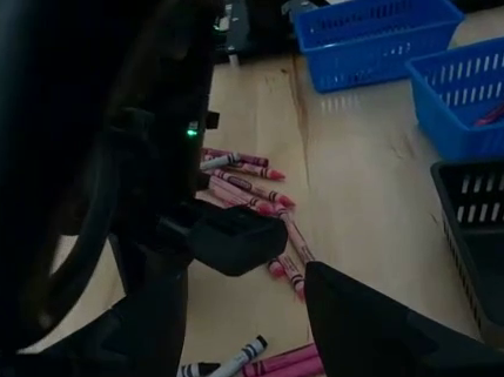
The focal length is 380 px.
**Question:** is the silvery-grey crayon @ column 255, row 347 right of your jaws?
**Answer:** yes

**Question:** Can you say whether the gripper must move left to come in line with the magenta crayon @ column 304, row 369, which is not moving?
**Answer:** no

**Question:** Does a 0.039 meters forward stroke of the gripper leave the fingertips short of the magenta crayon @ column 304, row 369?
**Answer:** yes

